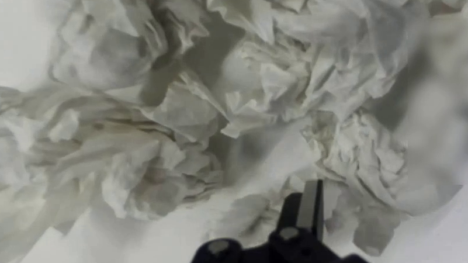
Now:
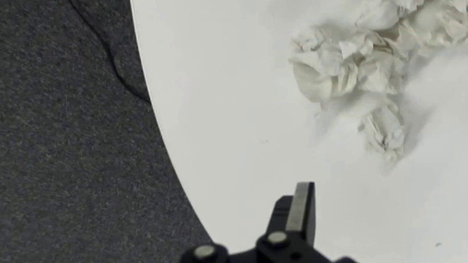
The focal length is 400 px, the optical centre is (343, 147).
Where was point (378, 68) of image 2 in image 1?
[113, 168]
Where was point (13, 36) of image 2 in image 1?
out of view
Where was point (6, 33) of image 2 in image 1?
out of view
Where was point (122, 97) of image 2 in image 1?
hidden
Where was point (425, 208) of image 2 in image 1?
out of view
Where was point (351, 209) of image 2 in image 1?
out of view
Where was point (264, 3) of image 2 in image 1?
out of view
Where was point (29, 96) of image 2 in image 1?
out of view
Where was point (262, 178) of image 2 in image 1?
out of view
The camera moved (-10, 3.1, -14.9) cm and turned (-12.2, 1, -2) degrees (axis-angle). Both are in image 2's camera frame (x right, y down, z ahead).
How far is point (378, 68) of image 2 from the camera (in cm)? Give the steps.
In image 1: (113, 168)
Lens distortion: small
Corrected for the turn = (113, 168) rotated by (12.2, -1, 2) degrees = (101, 74)
Disparity in x = 101 - 378 = -277 px
Pixels from centre = 101 - 343 = -242 px
Depth = (focal length * move right - pixels from centre * move ahead) / disparity = (400 * (-10) - (-242) * (-14.9)) / (-277) = (-4000 - 3605.8) / (-277) = -7605.8 / (-277) = 27.5 cm
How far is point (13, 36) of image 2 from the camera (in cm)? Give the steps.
In image 1: out of view, so can't triangulate
Estimated depth ~ 99.3 cm
